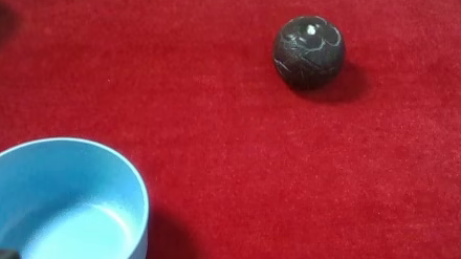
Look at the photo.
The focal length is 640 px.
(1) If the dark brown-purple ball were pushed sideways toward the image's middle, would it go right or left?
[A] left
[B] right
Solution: A
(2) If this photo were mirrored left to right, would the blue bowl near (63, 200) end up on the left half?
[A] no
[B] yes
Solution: A
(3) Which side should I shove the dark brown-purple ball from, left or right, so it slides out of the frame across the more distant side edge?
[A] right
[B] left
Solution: A
